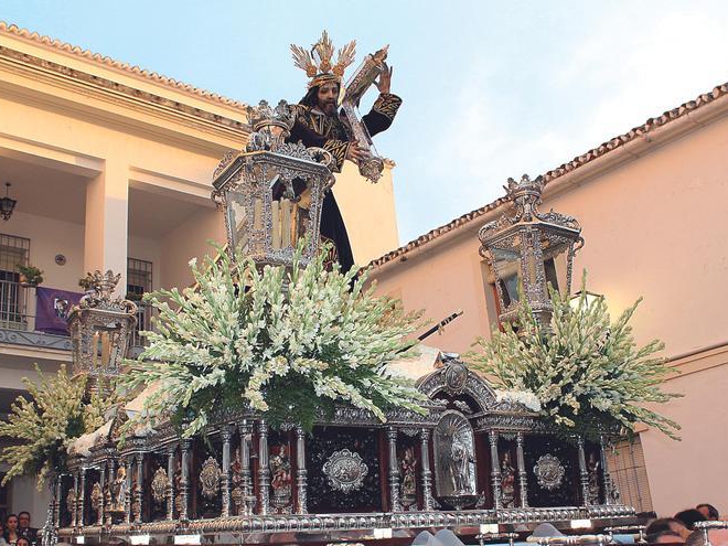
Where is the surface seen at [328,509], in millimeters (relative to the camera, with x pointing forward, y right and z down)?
(4359, -185, 1215)

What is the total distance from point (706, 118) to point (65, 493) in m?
9.10

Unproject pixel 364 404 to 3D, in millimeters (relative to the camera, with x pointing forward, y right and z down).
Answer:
(4230, 3, 656)

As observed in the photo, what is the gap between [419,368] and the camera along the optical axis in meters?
5.30

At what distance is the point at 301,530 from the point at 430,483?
910 millimetres

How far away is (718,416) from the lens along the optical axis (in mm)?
10633

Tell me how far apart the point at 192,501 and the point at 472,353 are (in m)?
2.23

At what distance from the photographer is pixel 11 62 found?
46.5 feet

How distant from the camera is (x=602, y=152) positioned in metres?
12.5

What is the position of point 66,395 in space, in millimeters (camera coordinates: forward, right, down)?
(7230, -2538, 1045)

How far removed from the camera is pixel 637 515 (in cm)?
563

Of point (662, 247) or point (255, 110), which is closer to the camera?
point (255, 110)

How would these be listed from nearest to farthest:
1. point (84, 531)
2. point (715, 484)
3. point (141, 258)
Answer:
point (84, 531) → point (715, 484) → point (141, 258)

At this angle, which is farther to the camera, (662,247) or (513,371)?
(662,247)

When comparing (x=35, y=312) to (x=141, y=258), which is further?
(x=141, y=258)

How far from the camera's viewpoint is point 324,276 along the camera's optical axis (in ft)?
15.1

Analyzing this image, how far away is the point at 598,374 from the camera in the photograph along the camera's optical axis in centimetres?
539

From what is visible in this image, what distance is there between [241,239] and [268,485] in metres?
1.76

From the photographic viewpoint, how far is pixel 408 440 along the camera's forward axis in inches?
187

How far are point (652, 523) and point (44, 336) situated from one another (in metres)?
11.7

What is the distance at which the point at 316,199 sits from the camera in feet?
17.9

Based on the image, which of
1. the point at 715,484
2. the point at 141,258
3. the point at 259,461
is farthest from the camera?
the point at 141,258

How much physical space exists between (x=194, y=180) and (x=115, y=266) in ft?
8.80
